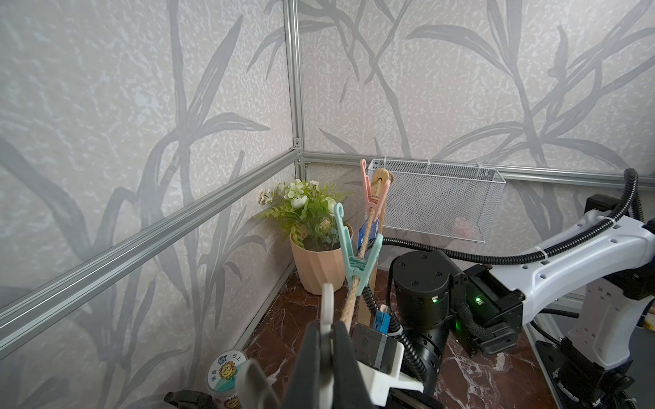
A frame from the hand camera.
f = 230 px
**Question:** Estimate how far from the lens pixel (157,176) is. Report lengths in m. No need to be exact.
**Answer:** 0.38 m.

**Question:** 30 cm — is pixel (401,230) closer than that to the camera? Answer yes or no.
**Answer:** No.

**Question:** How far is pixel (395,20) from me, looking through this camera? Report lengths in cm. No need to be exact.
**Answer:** 61 cm.

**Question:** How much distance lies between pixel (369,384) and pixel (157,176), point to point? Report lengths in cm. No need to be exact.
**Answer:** 41 cm.

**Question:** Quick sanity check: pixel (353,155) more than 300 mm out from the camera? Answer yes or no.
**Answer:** Yes.

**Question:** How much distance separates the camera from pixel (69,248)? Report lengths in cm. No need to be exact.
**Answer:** 29 cm.

